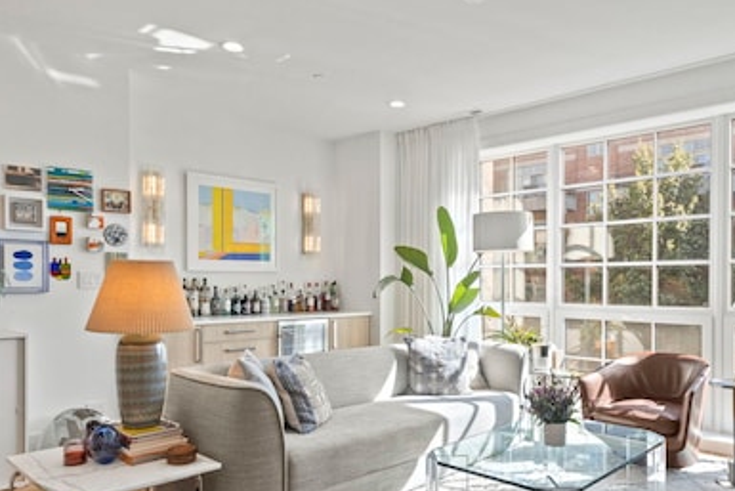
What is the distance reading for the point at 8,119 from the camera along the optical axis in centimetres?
414

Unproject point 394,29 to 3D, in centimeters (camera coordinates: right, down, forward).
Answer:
(17, -125, 381)

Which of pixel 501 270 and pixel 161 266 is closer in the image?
pixel 161 266

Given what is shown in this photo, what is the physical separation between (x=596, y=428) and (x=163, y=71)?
3.74 meters

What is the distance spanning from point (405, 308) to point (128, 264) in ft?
11.7

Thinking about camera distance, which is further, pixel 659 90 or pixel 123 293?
pixel 659 90

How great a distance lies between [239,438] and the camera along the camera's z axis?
2.70m

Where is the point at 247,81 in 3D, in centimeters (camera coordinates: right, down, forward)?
(-87, -118, 480)

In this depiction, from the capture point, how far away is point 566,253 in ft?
17.1

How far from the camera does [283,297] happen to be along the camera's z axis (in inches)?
235

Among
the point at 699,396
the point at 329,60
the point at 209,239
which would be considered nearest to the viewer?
the point at 699,396

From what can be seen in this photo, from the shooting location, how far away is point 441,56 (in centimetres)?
420

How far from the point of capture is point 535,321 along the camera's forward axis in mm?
5377

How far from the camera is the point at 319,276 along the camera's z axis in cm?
632

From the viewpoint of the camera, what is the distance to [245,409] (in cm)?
271

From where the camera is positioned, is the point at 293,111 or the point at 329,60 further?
the point at 293,111

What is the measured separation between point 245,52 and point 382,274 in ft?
8.26

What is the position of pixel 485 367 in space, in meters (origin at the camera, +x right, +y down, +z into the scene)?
(0.86, 0.89, 4.43)

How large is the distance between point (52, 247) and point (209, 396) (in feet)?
6.65

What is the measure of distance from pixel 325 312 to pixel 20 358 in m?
2.76

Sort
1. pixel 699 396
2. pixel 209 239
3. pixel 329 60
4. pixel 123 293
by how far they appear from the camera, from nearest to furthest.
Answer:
1. pixel 123 293
2. pixel 699 396
3. pixel 329 60
4. pixel 209 239

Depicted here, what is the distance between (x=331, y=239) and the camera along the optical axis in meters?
6.42

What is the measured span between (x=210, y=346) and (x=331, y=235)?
2003 millimetres
